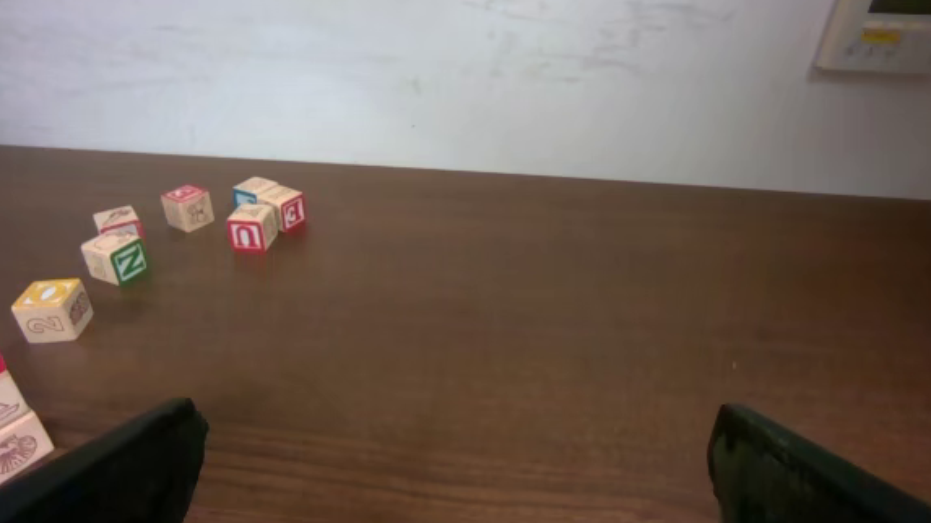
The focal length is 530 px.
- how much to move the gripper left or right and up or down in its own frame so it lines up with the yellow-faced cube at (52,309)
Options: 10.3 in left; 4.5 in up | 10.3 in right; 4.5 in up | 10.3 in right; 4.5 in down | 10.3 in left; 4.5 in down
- 10.3 in left; 4.5 in down
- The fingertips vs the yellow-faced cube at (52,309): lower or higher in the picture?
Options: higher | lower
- lower
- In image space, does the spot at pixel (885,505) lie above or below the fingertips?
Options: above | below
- below
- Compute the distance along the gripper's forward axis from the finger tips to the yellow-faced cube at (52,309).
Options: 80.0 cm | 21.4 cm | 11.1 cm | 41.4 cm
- 21.4 cm
